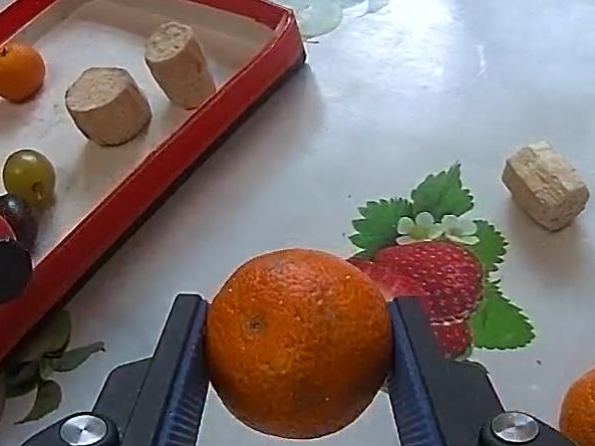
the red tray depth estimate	24.3 cm
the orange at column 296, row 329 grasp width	3.3 cm
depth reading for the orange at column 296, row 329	10.2 cm
